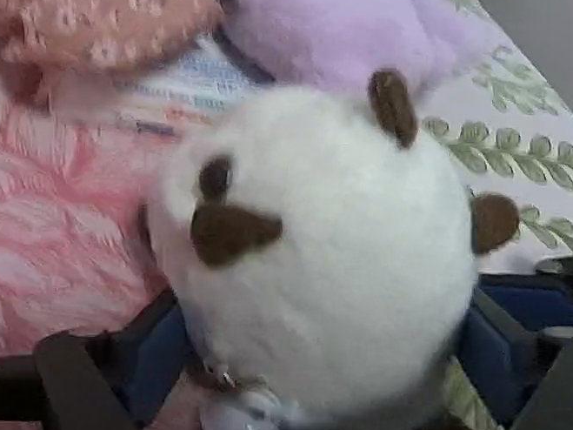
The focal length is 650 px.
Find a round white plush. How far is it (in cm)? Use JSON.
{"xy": [320, 275], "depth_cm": 12.0}
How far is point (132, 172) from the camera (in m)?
0.193
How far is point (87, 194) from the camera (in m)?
0.180
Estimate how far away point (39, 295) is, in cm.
15.1
